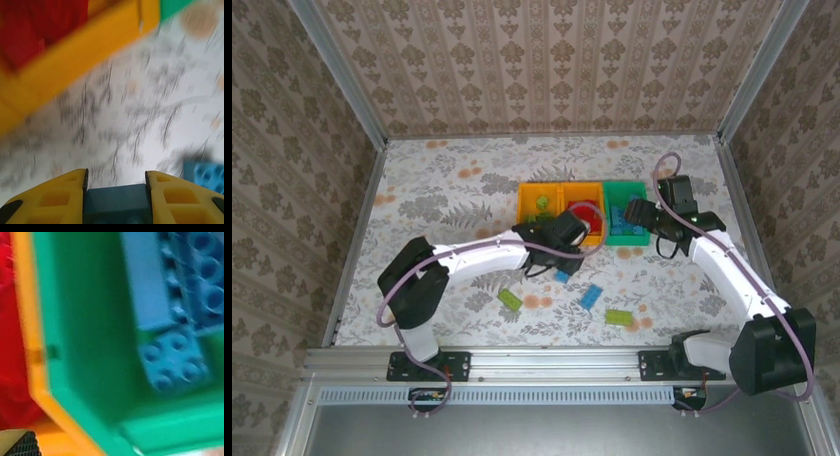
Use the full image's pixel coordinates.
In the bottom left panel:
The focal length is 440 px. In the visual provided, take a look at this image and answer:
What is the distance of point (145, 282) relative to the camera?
0.738 ft

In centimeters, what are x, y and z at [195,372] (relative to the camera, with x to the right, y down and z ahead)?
(4.2, 1.5, 22.0)

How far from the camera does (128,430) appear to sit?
215mm

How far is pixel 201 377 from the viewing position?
22.1 centimetres

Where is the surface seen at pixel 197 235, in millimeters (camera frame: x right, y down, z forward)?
(45, -57, 223)

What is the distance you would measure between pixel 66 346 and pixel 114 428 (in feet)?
0.155

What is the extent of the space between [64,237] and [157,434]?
0.338 feet

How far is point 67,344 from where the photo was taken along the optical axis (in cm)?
19.6

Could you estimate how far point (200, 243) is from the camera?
8.83 inches

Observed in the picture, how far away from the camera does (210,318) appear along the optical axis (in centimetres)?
22.3

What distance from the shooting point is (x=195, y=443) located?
0.692 ft

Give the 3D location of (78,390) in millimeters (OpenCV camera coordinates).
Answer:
(-13, 19, 196)

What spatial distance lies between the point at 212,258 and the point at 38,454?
150 millimetres

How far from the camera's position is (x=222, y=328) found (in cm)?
21.2

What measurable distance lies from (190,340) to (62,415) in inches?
2.76

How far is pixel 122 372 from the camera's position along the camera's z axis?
23.3 centimetres

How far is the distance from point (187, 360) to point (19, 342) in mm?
90

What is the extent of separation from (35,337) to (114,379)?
0.150ft
